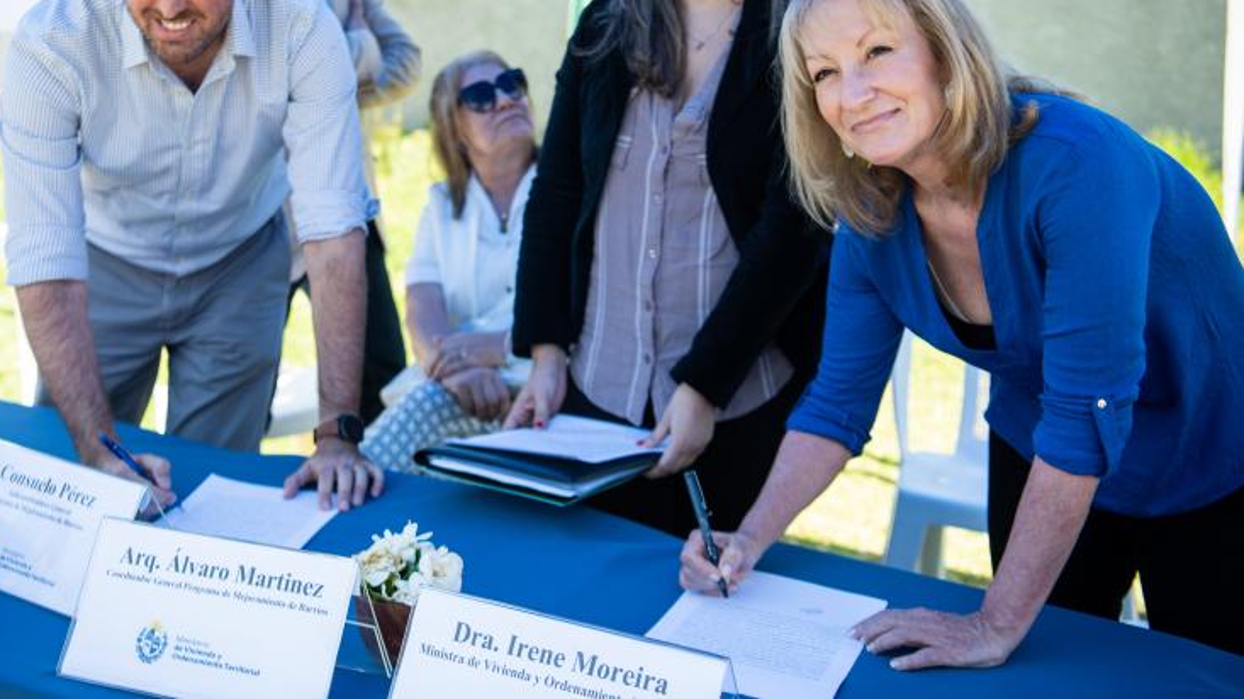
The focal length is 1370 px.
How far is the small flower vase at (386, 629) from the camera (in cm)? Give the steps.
Opposite edges: (390, 601), (390, 667)
Physical span ≈ 7.0 cm
Span in pixels = 667 − 601 = 66 px
Distance = focal length × physical span / span in pixels = 1370 × 7.0 / 66 = 145.3 cm
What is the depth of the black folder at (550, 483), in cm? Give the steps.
Opposite edges: (415, 455), (655, 464)
Physical span ≈ 33.8 cm
Span in pixels = √((655 − 415)² + (464 − 455)²) = 240 px
Distance = focal length × physical span / span in pixels = 1370 × 33.8 / 240 = 192.9 cm
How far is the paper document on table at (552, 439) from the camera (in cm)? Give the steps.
Opposite edges: (443, 443), (661, 451)
Physical span ≈ 32.8 cm
Span in pixels = √((661 − 443)² + (451 − 443)²) = 218 px
Distance = focal length × physical span / span in pixels = 1370 × 32.8 / 218 = 206.1 cm
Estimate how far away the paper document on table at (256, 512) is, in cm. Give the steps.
Opposite edges: (155, 522), (335, 512)
Physical span ≈ 25.7 cm
Span in pixels = √((335 − 155)² + (522 − 512)²) = 180 px
Distance = focal length × physical span / span in pixels = 1370 × 25.7 / 180 = 195.6 cm
